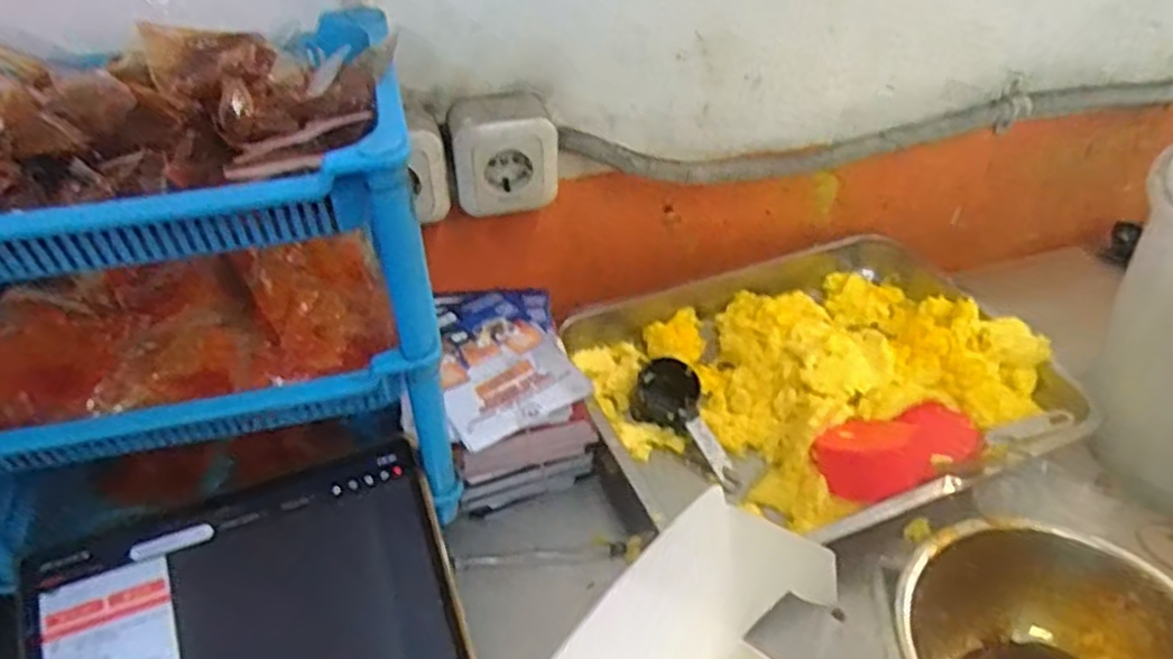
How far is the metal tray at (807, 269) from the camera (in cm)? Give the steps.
Endpoints: (628, 485), (1066, 369)
Physical size ≈ 39.4 cm
Size in the image = √((1066 - 628)² + (485 - 369)²) = 453 px
Focal length ≈ 790 px
Depth = focal length × physical size / size in the image = 790 × 39.4 / 453 = 68.7 cm
